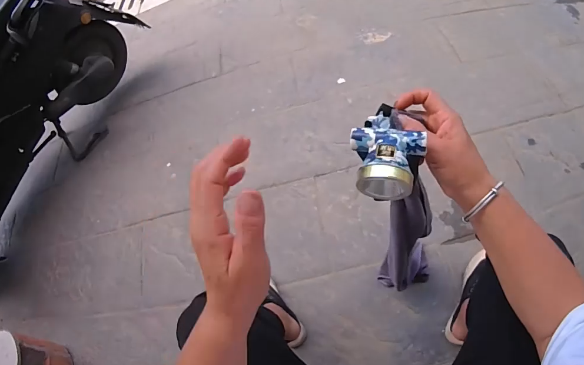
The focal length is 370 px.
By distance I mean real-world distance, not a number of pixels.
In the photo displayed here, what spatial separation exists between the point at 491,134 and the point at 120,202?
1.279 meters

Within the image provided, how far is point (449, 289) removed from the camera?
2.653ft

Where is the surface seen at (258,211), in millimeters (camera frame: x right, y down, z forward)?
(-23, 20, 246)

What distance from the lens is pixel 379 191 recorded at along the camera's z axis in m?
0.315

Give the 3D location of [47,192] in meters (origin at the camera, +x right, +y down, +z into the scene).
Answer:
(-1.063, 0.053, 1.314)

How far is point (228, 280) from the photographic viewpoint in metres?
0.255

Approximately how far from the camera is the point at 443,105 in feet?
1.119

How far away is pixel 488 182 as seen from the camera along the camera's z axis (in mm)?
322

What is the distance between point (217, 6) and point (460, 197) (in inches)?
68.52

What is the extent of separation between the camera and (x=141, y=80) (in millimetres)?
1503

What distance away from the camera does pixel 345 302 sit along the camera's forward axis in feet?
2.818

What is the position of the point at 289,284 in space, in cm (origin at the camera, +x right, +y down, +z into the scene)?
(-0.8, 26.1, 90.8)

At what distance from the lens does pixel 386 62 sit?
122.8 centimetres

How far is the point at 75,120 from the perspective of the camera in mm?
1470
